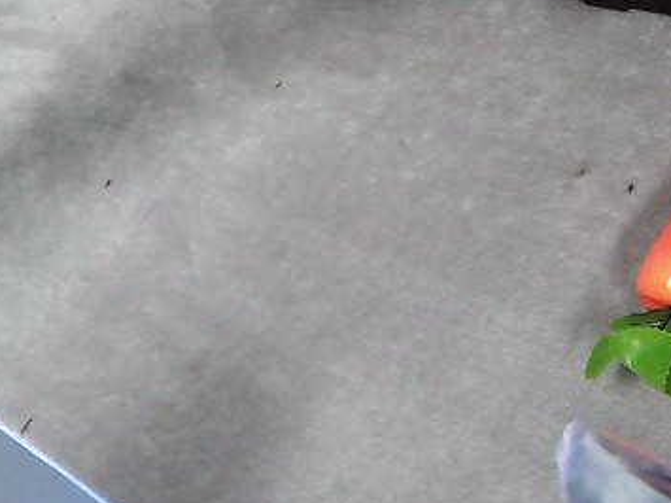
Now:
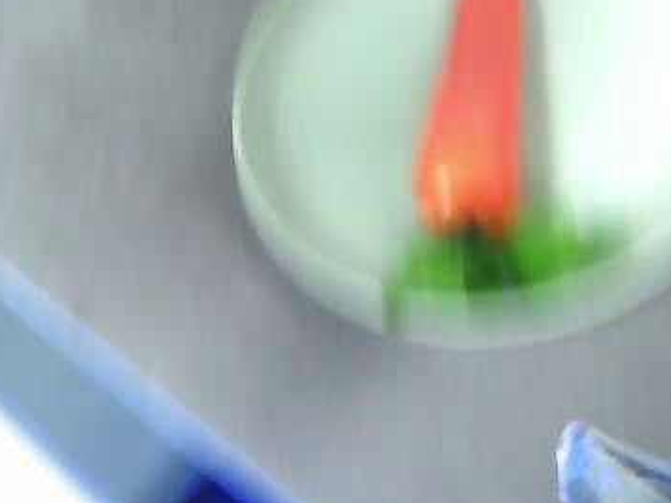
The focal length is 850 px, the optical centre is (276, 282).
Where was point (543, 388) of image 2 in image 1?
[385, 436]
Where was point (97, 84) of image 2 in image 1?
[43, 248]
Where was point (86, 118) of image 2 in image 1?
[34, 274]
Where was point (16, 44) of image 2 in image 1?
out of view
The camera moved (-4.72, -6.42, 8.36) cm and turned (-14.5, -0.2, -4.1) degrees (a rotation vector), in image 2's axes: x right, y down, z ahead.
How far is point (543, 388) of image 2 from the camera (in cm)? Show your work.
In image 1: (385, 436)
Lens distortion: small
With the camera's turn undone = (385, 436) rotated by (14.5, 0.2, 4.1) degrees = (383, 227)
Parallax in y = 227 − 388 = -161 px
Pixels from centre = 227 − 282 = -55 px
Depth = (focal length × move down − pixels from centre × move ahead) ÷ parallax = (850 × (-6.42) − (-55) × 8.36) ÷ (-161) = (-5457 − (-459.8)) ÷ (-161) = -4997.2 ÷ (-161) = 31.0 cm
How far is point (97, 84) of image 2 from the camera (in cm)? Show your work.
In image 1: (43, 248)
Lens distortion: small
With the camera's turn undone = (43, 248) rotated by (14.5, 0.2, 4.1) degrees = (47, 8)
Parallax in y = 8 − 84 = -76 px
Pixels from centre = 8 − 282 = -274 px
Depth = (focal length × move down − pixels from centre × move ahead) ÷ parallax = (850 × (-6.42) − (-274) × 8.36) ÷ (-76) = (-5457 − (-2290.64)) ÷ (-76) = -3166.36 ÷ (-76) = 41.7 cm
